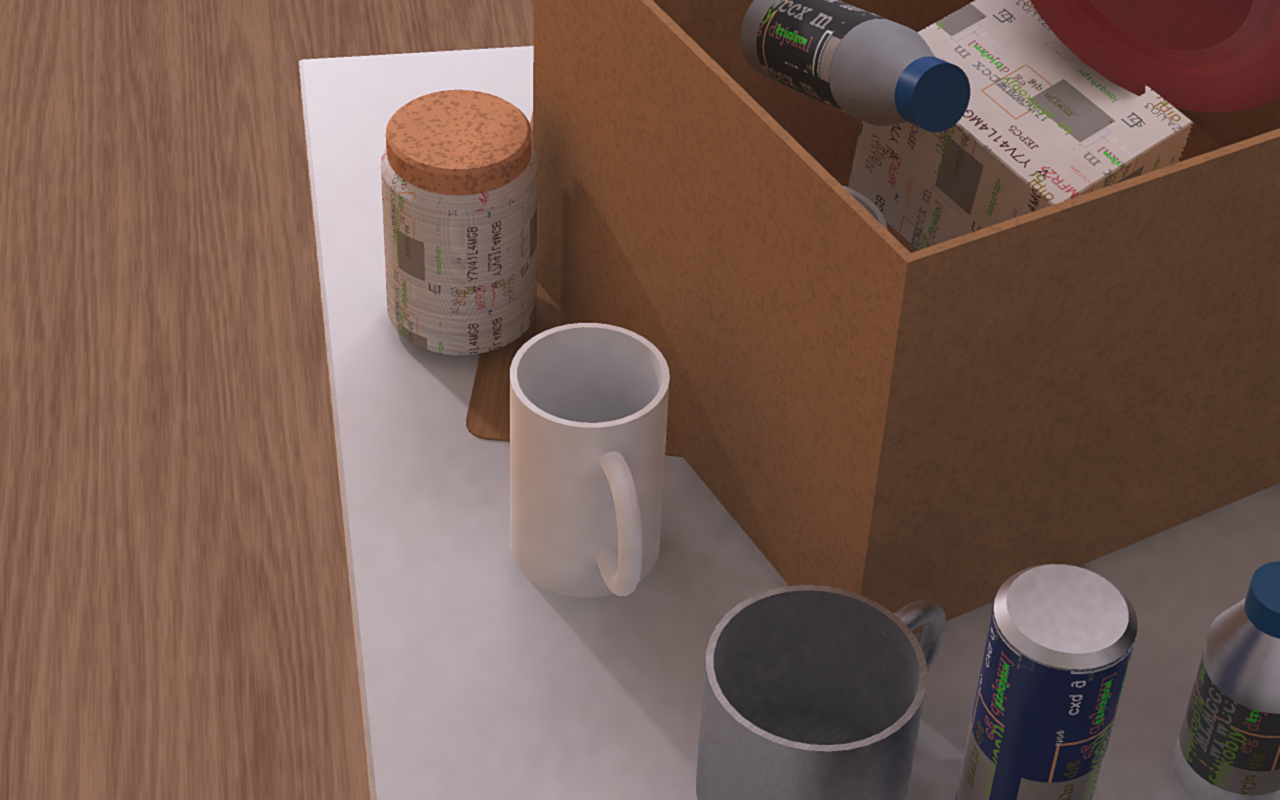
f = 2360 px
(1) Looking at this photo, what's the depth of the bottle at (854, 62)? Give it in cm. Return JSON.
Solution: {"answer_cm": 101.9}
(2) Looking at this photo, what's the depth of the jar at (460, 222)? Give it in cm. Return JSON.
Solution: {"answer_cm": 110.3}
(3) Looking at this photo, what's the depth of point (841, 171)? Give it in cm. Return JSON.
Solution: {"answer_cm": 128.0}
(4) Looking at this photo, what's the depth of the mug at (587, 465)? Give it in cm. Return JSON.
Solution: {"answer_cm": 99.4}
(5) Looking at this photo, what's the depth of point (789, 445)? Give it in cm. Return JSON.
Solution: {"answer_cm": 101.2}
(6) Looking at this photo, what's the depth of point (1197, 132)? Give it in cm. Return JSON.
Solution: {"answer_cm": 132.7}
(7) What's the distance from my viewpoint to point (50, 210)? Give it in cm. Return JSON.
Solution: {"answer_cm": 275.5}
